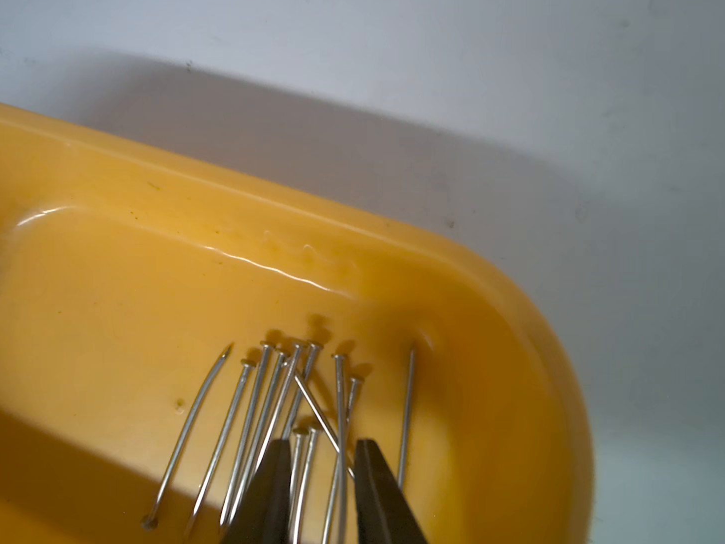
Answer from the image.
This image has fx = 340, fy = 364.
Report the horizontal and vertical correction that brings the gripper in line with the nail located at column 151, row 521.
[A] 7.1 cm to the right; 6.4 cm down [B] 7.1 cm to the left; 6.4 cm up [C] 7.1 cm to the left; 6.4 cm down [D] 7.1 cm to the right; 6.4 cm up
[C]
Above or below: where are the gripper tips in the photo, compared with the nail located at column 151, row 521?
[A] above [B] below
[A]
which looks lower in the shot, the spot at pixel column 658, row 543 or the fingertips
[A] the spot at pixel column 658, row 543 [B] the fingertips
[A]
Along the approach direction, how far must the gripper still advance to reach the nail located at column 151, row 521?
1.8 cm.
